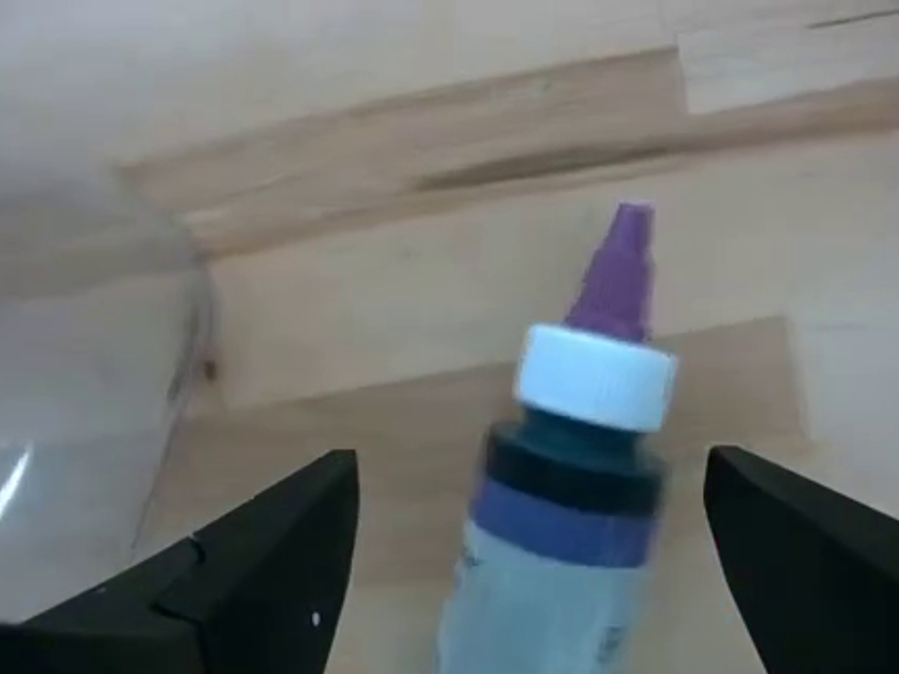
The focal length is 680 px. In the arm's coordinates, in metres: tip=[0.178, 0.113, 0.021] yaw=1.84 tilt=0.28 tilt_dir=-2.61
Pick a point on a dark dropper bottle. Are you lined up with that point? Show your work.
Dark dropper bottle: pixel (554, 529)
Spot straight below the gripper: (550, 490)
Offset right in the picture ≈ 0.001 m
Offset up in the picture ≈ -0.004 m
Picture right, in the arm's axes = (cos(yaw), sin(yaw)) = (cos(1.84), sin(1.84)) = (-0.266, 0.964)
Picture up, in the arm's axes = (-sin(yaw), cos(yaw)) = (-0.964, -0.266)
Move = offset right * picture right + offset up * picture up = 0.001 * (-0.266, 0.964) + (-0.004) * (-0.964, -0.266) = (0.004, 0.002) m
New position = tip + move = (0.178, 0.113) + (0.004, 0.002) = (0.182, 0.115) m
Distance to move = sqrt(0.004^2 + 0.002^2) = 0.004 m
Lined up (within 0.02 m)? 0.004 < 0.02, so yes
